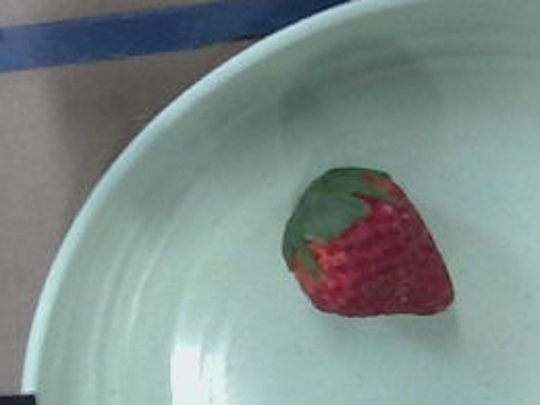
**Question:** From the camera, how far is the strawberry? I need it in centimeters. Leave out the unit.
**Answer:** 19.8

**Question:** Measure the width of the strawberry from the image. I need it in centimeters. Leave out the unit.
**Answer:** 2.9

